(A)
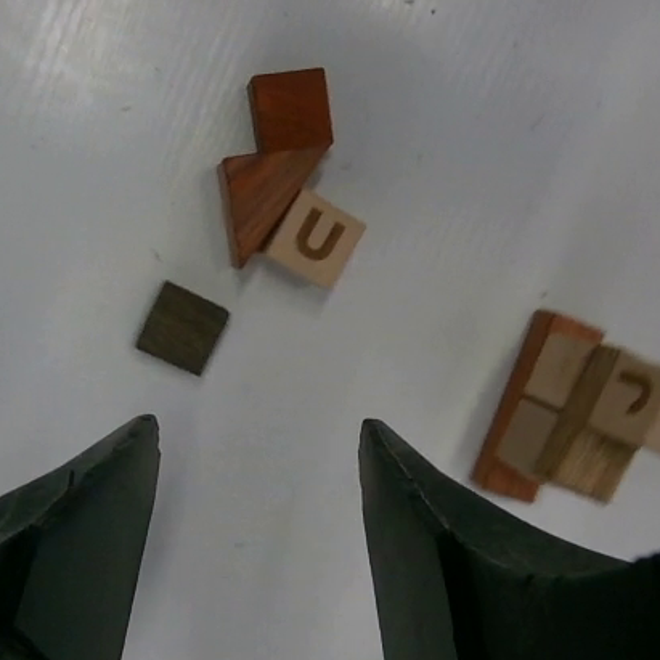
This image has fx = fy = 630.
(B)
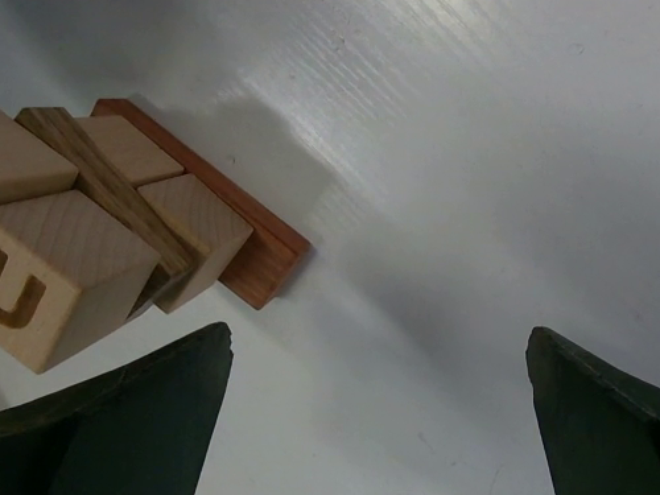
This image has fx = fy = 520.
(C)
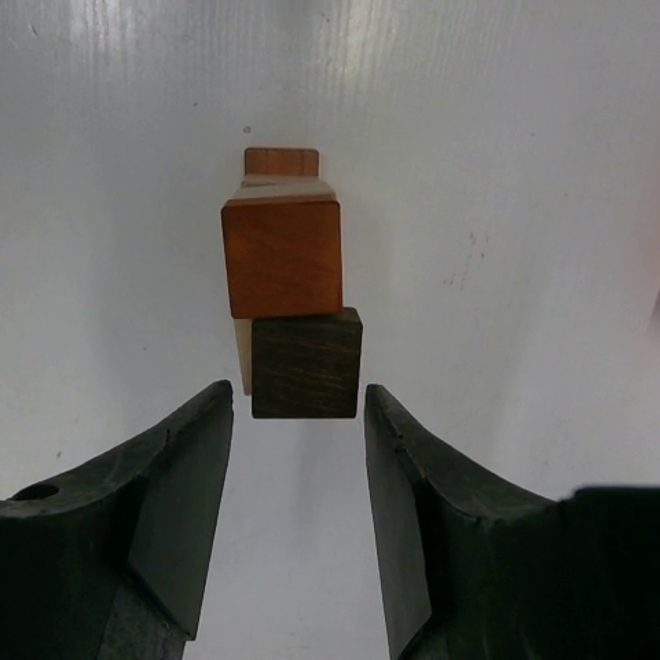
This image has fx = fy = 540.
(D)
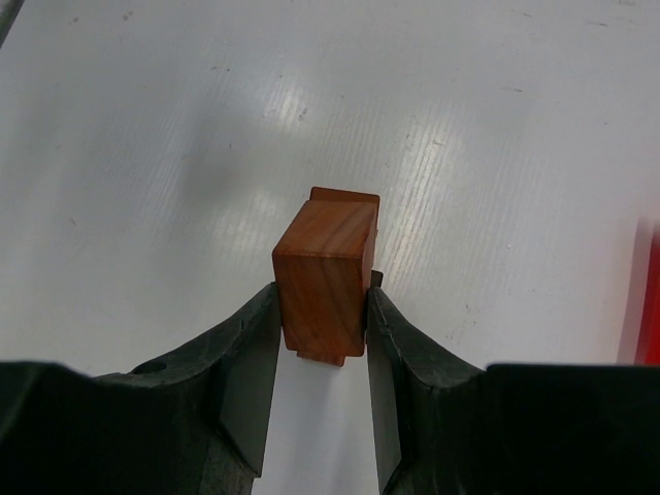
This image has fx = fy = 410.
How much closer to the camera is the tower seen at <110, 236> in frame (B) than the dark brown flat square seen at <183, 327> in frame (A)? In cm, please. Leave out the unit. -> 12.3
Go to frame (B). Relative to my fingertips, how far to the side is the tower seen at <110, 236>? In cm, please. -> 6.8 left
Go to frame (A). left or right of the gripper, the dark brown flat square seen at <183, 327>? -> left
